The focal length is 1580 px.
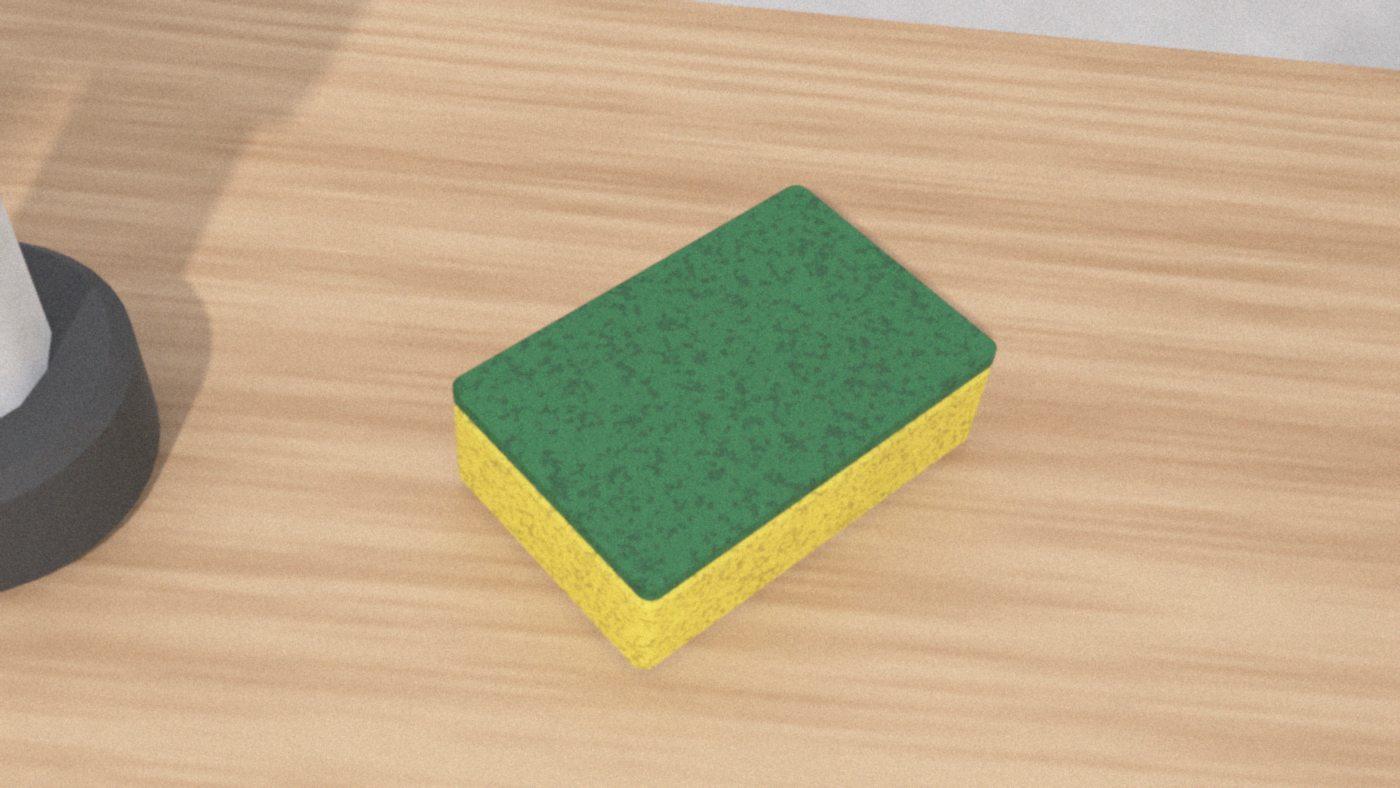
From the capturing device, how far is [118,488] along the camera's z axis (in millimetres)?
327

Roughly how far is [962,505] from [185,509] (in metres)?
0.17

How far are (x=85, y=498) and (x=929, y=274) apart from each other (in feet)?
0.68

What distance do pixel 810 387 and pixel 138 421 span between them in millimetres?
140

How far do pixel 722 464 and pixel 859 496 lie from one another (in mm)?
39

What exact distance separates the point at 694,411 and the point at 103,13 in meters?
0.23

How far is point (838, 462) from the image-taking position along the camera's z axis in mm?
320

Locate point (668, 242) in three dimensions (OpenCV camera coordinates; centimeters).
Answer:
(-0.8, -3.8, 40.1)

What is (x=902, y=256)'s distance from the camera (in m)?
0.40

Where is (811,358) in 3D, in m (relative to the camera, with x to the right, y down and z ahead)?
(0.024, -0.008, 0.336)

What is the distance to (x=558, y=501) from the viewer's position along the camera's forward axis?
0.31 metres

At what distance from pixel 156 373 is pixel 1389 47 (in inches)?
55.13

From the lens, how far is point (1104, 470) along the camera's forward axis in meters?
0.36

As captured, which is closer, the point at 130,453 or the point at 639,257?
the point at 130,453

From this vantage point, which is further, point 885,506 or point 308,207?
point 308,207

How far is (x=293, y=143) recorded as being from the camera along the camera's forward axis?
0.41m

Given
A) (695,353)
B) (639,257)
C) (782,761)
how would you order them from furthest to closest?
(639,257) → (695,353) → (782,761)

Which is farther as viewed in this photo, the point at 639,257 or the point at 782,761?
the point at 639,257

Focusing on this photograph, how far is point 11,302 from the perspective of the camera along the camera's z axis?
299 millimetres

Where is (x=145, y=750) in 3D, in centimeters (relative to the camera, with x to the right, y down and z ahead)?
(-10.7, 6.9, 30.5)

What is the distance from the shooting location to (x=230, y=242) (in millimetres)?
390

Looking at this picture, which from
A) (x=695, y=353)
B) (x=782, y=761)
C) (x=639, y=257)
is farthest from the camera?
(x=639, y=257)

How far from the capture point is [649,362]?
0.33 meters
